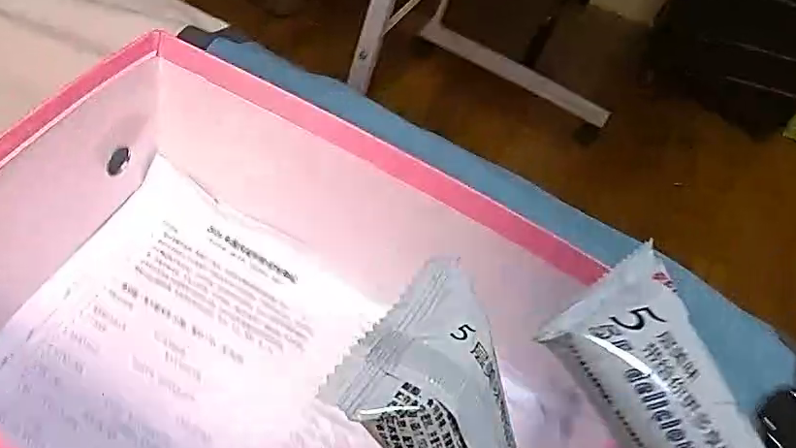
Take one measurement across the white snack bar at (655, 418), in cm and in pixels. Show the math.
Physical size ≈ 3.1 cm
Edge pixels: (620, 442), (721, 375)
Size in pixels = √((721 − 620)² + (442 − 375)²) = 121 px
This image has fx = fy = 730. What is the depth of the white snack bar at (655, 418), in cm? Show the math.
Depth = focal length × physical size ÷ size in pixels = 730 × 3.1 ÷ 121 = 18.7 cm
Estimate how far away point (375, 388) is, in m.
0.131
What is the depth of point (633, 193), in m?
1.244
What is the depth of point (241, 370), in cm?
35.7
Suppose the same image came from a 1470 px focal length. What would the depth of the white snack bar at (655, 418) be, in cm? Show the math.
Depth = focal length × physical size ÷ size in pixels = 1470 × 3.1 ÷ 121 = 37.7 cm
